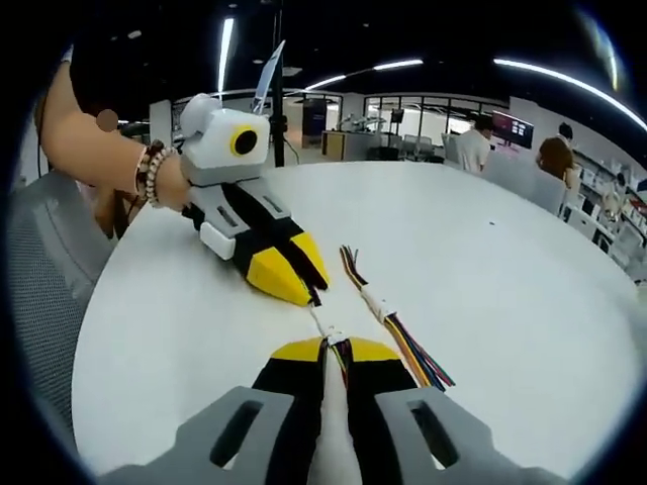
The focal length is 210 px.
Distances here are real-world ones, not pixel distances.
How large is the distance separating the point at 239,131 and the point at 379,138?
18.346 feet

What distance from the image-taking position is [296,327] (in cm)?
13.5

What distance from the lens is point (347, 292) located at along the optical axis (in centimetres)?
16.7

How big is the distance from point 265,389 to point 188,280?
0.153m

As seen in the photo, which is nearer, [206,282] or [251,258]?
[251,258]

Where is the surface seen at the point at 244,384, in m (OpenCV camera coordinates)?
(-0.049, 0.078, 0.095)

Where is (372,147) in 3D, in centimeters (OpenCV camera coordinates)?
(103.3, -249.8, 491.8)

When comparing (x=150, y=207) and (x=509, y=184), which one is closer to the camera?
(x=150, y=207)

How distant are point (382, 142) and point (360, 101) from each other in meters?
1.918

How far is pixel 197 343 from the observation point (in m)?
0.113

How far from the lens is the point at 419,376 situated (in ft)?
0.333

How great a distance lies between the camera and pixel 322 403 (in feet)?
0.298

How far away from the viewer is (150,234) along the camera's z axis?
9.09 inches

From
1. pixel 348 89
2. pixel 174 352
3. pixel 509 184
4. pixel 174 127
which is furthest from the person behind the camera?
pixel 348 89

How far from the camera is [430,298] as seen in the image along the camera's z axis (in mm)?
161

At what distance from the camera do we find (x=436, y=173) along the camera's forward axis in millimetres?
670

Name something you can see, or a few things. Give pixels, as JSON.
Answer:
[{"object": "cable", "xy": [321, 321]}]

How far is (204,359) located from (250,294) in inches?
2.59
